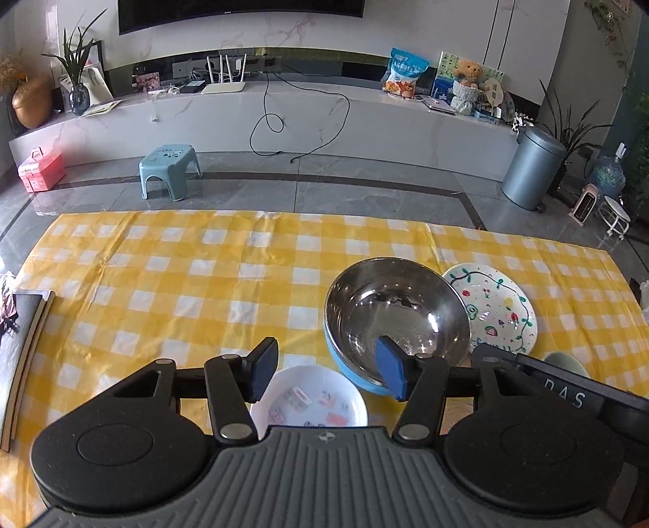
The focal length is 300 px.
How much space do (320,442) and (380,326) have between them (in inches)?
8.24

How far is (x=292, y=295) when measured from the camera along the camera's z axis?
320 mm

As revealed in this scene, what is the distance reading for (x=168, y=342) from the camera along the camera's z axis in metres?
0.266

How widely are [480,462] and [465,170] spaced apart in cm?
161.0

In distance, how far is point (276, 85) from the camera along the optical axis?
1170 millimetres

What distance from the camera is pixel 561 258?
0.423 metres

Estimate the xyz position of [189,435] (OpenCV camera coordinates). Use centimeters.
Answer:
(-3.0, 3.6, 5.5)

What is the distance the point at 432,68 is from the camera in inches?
47.52

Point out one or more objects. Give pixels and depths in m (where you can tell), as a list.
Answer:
- blue stool (168, 170): 0.948 m
- yellow checked tablecloth (182, 284): 0.314 m
- green bowl (566, 363)
- small white sticker plate (310, 402): 0.243 m
- dark notebook (18, 349)
- grey bin (531, 168): 1.146 m

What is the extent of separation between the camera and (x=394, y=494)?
0.042 metres

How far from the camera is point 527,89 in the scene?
3.951 feet

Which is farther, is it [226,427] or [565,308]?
[565,308]

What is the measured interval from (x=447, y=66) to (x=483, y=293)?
1399 mm

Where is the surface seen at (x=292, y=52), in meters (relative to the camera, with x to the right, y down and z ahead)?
(-0.159, -1.053, 1.176)

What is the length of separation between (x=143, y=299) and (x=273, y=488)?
31.7cm

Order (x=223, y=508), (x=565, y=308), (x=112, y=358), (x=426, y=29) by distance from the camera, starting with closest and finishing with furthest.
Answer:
1. (x=223, y=508)
2. (x=112, y=358)
3. (x=565, y=308)
4. (x=426, y=29)

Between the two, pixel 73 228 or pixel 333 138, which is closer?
pixel 73 228

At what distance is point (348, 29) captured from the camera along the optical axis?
3.533 ft
